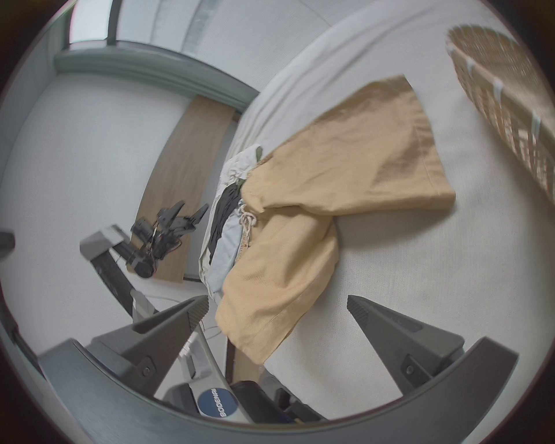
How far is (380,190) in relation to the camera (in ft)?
0.410

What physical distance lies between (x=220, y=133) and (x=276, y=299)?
133.5 centimetres

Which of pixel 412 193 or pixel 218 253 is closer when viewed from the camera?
pixel 412 193

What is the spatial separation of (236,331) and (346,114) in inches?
13.39

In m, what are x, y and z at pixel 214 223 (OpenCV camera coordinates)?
(-0.288, 0.002, 0.655)

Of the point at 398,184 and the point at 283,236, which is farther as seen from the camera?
the point at 283,236

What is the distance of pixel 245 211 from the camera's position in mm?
413

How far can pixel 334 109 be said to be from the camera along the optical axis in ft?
0.739

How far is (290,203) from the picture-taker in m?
0.205

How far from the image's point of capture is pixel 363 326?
0.218 ft

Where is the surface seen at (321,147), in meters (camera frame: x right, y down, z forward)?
(0.074, -0.124, 0.226)

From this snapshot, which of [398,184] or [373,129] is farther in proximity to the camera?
[373,129]

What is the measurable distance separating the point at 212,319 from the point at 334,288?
1255 mm

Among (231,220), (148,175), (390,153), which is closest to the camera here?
(390,153)

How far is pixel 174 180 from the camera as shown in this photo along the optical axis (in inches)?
35.08

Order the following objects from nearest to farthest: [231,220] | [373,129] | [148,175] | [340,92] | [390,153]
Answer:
1. [390,153]
2. [373,129]
3. [340,92]
4. [231,220]
5. [148,175]

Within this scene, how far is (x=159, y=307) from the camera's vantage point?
805 millimetres

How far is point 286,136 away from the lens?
0.393m

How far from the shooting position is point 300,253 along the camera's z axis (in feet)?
0.548

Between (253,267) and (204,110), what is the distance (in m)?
1.433

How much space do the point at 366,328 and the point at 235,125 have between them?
154.4 centimetres

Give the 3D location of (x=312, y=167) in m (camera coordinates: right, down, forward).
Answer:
(0.056, -0.085, 0.220)

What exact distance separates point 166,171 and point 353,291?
3.923 feet
